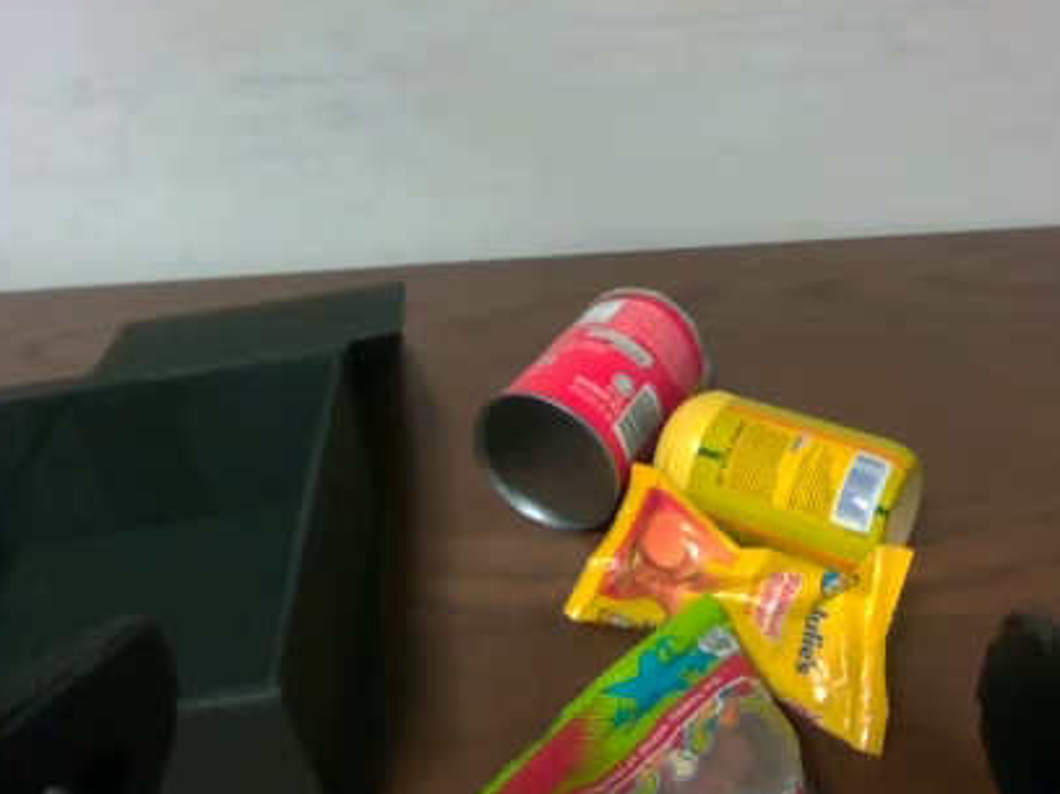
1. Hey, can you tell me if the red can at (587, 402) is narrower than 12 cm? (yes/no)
yes
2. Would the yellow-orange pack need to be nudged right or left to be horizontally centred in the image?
left
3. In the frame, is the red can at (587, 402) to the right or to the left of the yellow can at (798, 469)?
left
